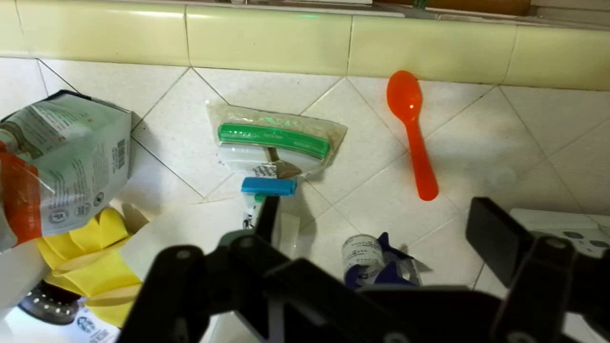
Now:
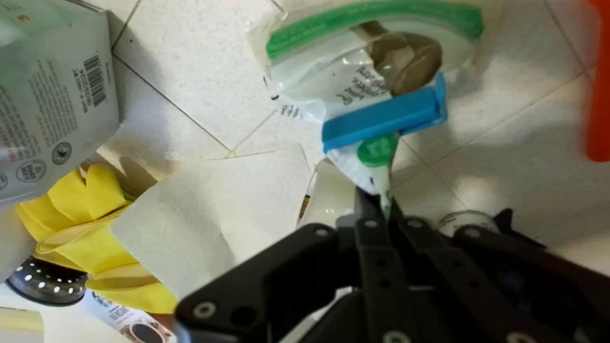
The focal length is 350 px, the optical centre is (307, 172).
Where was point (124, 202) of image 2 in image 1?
[126, 234]
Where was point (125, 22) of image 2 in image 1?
[142, 118]
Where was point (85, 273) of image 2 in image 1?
[80, 297]
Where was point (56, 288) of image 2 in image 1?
[57, 310]
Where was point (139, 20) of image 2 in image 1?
[151, 117]
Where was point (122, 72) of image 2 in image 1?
[135, 147]
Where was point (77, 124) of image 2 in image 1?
[109, 180]
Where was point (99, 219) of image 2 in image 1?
[105, 248]
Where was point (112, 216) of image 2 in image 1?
[117, 245]
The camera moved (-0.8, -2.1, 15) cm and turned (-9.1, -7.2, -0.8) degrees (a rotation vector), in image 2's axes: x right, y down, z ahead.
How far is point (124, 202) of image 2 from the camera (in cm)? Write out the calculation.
Match in image 1: (126, 234)
Lens distortion: small
With the camera's turn undone = (126, 234) rotated by (9.1, 7.2, 0.8) degrees = (180, 174)
Parallax in x = 180 - 124 = 56 px
Pixels from centre = 180 - 307 = -127 px
Depth = (focal length × move right - pixels from centre × move ahead) / parallax = (350 × (-0.8) - (-127) × 15) / 56 = (-280 - (-1905)) / 56 = 1625 / 56 = 29.0 cm
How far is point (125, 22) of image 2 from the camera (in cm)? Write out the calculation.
Match in image 1: (142, 118)
Lens distortion: small
With the camera's turn undone = (142, 118) rotated by (9.1, 7.2, 0.8) degrees = (189, 61)
Parallax in x = 189 - 125 = 64 px
Pixels from centre = 189 - 307 = -118 px
Depth = (focal length × move right - pixels from centre × move ahead) / parallax = (350 × (-0.8) - (-118) × 15) / 64 = (-280 - (-1770)) / 64 = 1490 / 64 = 23.3 cm
